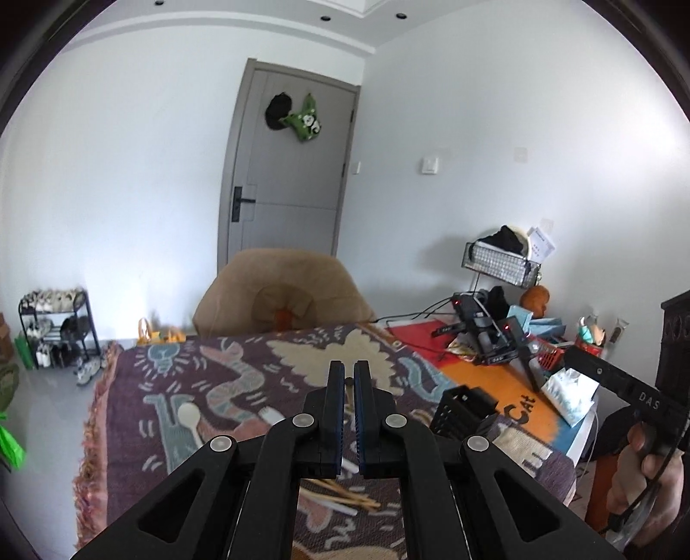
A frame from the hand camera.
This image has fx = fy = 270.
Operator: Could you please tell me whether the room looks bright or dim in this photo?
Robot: The room looks bright, with light falling across the white walls.
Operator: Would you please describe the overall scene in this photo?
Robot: This is a room with white walls and a closed grey door, seen through a wide-angle lens. A patterned cloth covers a large surface in front of a tan chair, with utensils lying on it and assorted items on the right. A rack of shoes stands at the left, and a hand holding a black device is visible at the right edge.
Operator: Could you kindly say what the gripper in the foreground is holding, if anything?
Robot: The gripper does not appear to be holding anything.
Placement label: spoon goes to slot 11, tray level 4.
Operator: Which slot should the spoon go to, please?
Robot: Slot 11
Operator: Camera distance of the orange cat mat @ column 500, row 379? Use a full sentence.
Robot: The orange cat mat @ column 500, row 379 appears at a camera distance of 56.3 cm.
